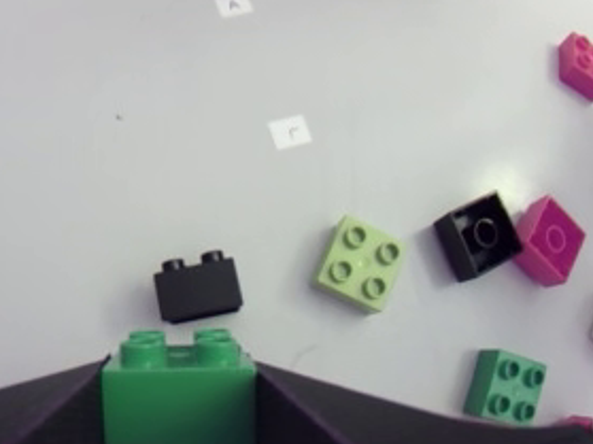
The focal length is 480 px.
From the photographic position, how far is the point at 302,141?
0.766 feet

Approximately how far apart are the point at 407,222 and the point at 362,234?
3.7cm

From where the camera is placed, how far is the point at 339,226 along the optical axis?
211 mm

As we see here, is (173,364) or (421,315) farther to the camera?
(421,315)

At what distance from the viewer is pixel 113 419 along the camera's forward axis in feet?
0.290

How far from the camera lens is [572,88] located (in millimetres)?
274

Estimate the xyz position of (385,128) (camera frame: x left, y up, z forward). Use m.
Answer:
(-0.047, 0.047, 0.242)

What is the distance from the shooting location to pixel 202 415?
0.092m

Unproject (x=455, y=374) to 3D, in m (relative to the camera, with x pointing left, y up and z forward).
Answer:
(-0.079, -0.071, 0.216)

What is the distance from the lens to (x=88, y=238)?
20.6 centimetres

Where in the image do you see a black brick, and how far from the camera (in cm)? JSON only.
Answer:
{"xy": [198, 285], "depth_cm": 17.8}

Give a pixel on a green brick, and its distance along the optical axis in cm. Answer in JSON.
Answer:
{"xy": [179, 402], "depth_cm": 9.2}

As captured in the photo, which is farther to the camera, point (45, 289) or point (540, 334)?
point (540, 334)

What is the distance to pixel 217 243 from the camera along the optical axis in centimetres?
21.4

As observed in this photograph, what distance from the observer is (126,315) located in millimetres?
200

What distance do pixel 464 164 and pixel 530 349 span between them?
0.101 m

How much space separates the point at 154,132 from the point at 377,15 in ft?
0.479

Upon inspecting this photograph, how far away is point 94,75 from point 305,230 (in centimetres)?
13.5

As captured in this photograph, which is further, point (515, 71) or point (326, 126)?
point (515, 71)
